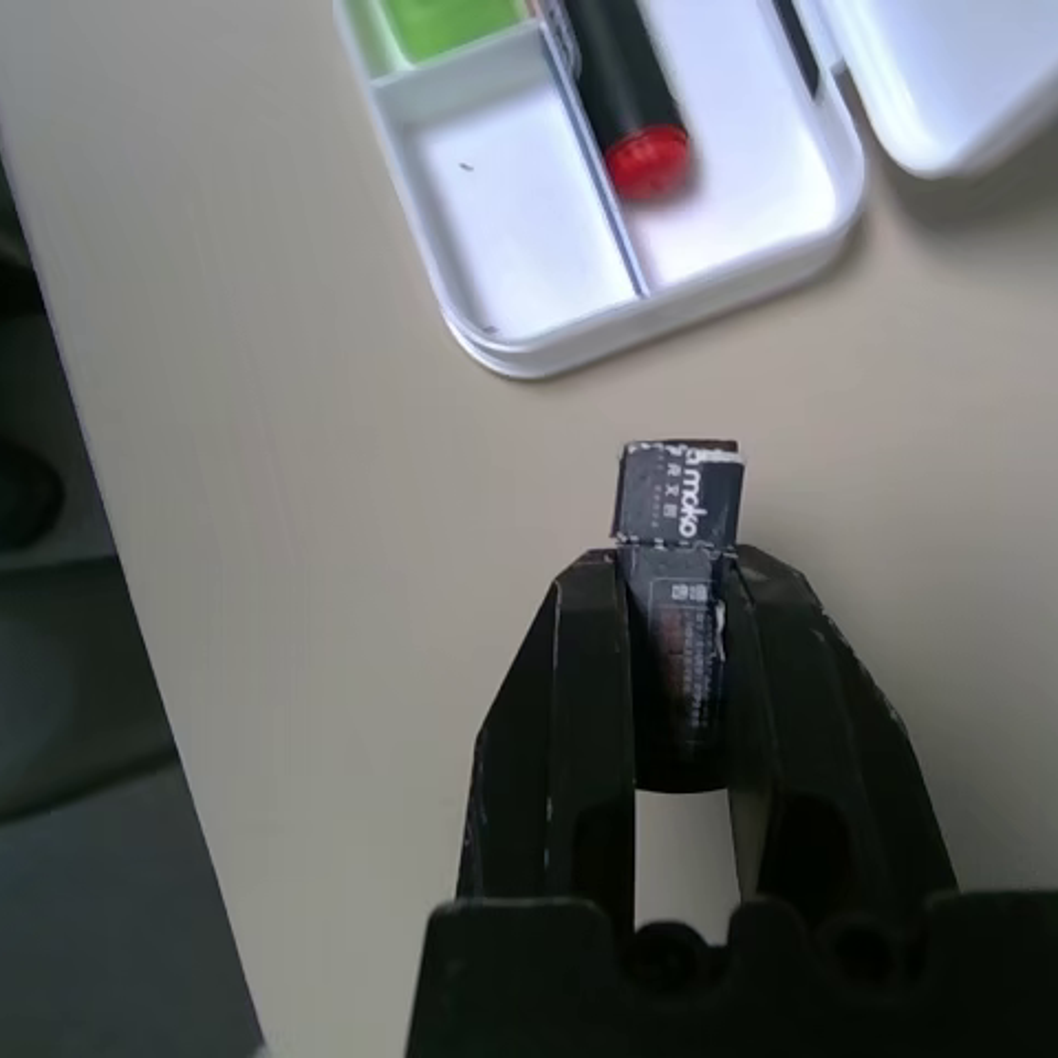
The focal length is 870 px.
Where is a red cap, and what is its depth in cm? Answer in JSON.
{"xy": [646, 164], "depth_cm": 16.8}
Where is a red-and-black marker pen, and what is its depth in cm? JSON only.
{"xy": [622, 82], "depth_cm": 16.8}
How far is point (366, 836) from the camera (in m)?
0.179
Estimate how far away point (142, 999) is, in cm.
87.2
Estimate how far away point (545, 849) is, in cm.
7.6
